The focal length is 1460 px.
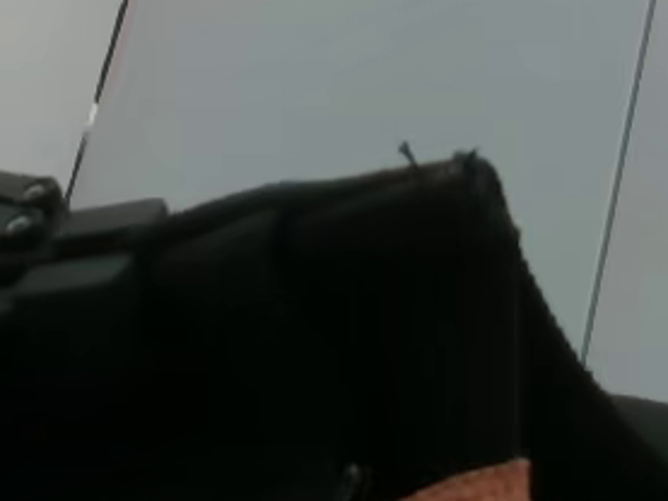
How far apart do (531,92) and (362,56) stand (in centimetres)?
9.9

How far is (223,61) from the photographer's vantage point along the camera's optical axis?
743 millimetres

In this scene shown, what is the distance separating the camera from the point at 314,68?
2.308 feet

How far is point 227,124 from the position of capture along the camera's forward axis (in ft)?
2.40

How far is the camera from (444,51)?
0.66 m

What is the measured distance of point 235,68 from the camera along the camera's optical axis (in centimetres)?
73.7

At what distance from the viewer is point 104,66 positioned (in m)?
0.79

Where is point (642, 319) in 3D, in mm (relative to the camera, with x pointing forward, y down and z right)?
(560, 27, 120)

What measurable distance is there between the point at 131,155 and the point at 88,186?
0.03 meters

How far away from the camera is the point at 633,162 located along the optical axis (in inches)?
22.93

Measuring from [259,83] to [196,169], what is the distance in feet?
0.18

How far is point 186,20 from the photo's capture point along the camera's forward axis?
0.77 m

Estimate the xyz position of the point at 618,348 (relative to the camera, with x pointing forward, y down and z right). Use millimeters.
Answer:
(564, 38, 111)

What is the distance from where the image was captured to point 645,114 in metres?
0.58

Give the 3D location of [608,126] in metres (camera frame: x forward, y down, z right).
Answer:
(0.594, -0.051, 0.113)
